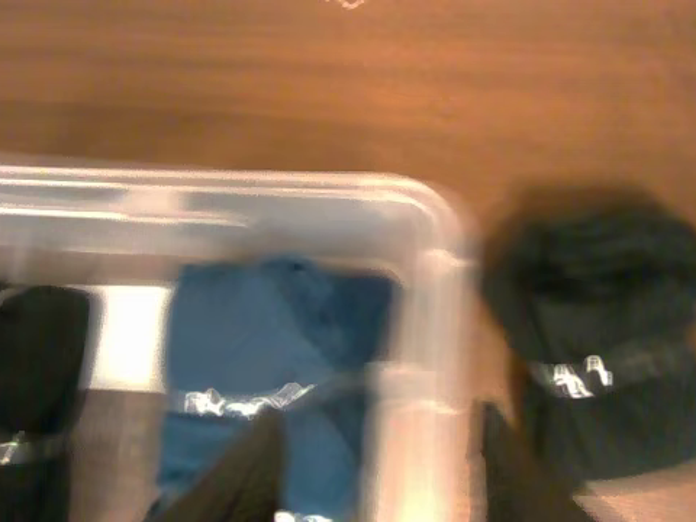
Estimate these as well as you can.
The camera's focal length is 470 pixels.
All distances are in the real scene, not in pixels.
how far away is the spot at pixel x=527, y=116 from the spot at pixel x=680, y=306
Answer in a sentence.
The distance separating the spot at pixel x=680, y=306 and the spot at pixel x=527, y=116 is roughly 0.155m.
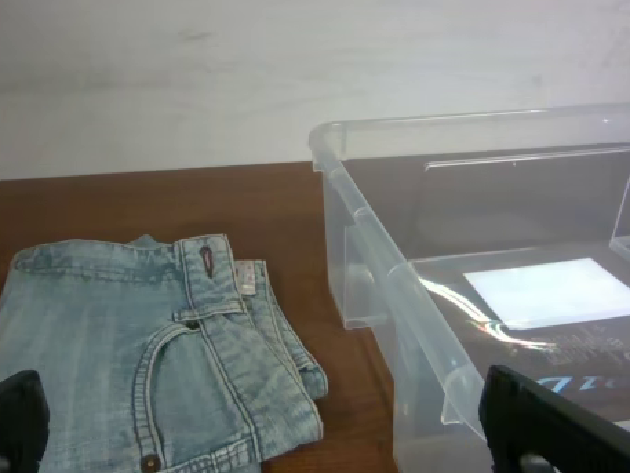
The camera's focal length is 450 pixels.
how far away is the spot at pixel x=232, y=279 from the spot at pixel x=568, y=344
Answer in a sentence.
The distance separating the spot at pixel x=568, y=344 and the spot at pixel x=232, y=279 is roughly 0.250m.
